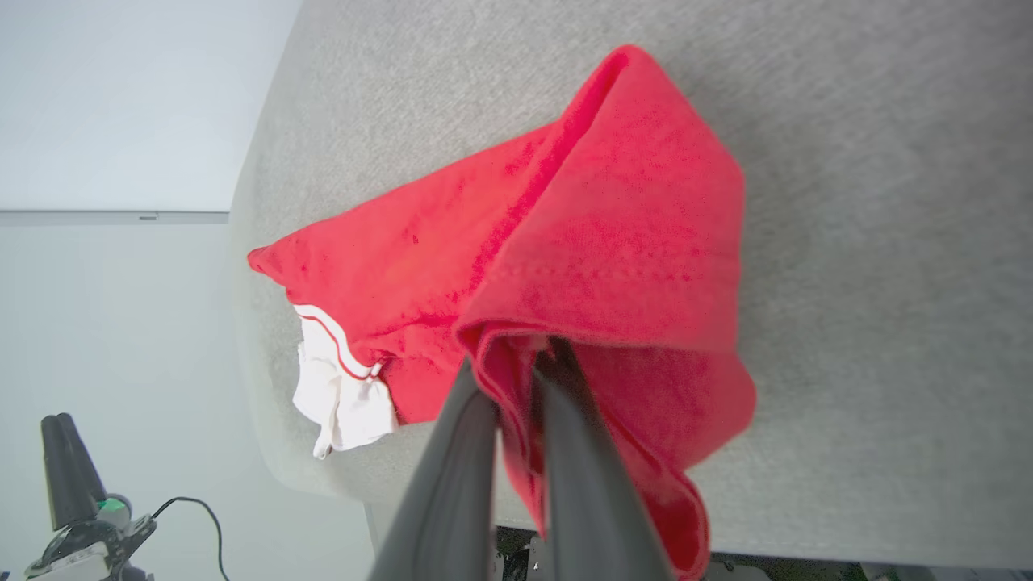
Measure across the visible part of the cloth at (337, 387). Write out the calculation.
Physical span ≈ 12.7 cm
Opposite edges: (310, 305), (357, 445)
Span in the image = sqrt((357 - 310)^2 + (445 - 305)^2) = 148 px
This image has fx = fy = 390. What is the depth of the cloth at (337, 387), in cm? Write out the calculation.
Distance = focal length * physical span / span in the image = 390 * 12.7 / 148 = 33.5 cm
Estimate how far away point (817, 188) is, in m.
0.11
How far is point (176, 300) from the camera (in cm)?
92.6
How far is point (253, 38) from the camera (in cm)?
57.2
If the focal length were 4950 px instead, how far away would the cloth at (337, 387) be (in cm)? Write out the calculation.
Distance = focal length * physical span / span in the image = 4950 * 12.7 / 148 = 424.8 cm
